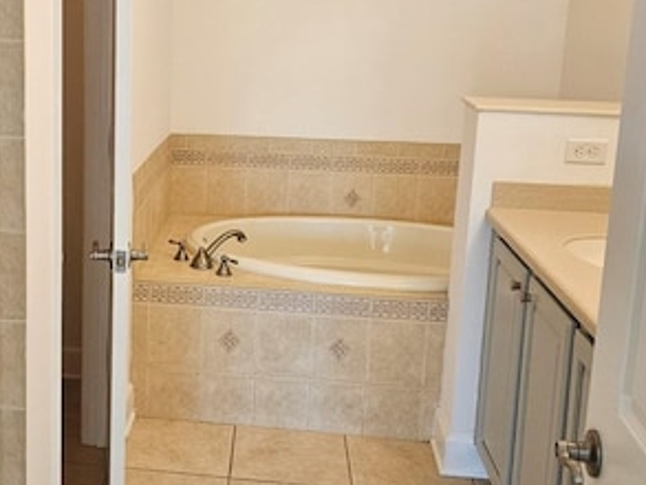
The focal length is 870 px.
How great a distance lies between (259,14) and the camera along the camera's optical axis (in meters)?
4.02

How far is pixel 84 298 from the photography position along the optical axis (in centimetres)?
301

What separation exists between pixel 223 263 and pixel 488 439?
113 centimetres

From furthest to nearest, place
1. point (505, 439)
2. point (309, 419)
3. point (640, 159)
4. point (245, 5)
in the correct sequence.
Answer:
point (245, 5) → point (309, 419) → point (505, 439) → point (640, 159)

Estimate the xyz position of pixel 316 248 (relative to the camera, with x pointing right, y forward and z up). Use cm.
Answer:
(-4, 418, -2)

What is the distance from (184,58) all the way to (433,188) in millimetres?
1335

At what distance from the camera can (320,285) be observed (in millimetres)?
3330

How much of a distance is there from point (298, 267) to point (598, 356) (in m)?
2.15

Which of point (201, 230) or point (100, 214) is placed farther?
point (201, 230)

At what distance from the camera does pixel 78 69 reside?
10.7ft

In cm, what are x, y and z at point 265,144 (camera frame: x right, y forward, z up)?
(-28, 415, 47)

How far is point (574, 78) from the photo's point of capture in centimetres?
396

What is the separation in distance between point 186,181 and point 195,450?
147 cm

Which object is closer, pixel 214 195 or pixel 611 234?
pixel 611 234

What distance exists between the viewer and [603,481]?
1266 mm

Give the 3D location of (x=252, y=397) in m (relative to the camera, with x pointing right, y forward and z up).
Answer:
(-0.28, 3.36, -0.59)

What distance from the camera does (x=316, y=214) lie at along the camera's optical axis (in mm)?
4248

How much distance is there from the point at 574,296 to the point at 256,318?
1.45 metres

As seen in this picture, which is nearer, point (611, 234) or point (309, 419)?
point (611, 234)

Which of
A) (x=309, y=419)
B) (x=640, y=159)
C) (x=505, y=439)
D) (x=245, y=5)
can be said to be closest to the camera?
(x=640, y=159)

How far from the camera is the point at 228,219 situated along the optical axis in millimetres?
4100

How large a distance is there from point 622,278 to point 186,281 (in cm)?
223

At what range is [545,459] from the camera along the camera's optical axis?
232cm
